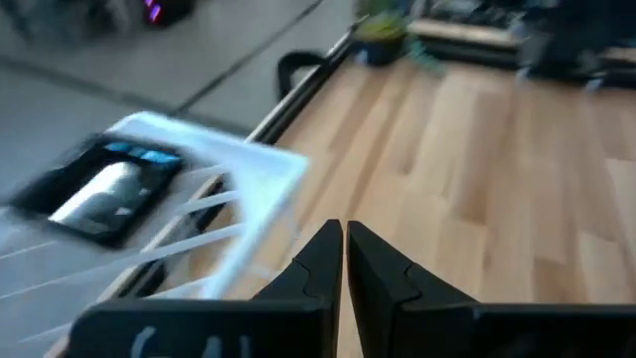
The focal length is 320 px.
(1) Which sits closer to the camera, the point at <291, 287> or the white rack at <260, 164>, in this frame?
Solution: the point at <291, 287>
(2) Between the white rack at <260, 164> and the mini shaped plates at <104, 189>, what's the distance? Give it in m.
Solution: 0.08 m
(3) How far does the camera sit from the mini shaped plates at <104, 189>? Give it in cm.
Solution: 16 cm
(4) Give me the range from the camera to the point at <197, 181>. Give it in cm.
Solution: 19 cm
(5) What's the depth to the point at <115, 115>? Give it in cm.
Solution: 208 cm
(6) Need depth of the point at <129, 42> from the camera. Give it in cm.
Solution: 291 cm
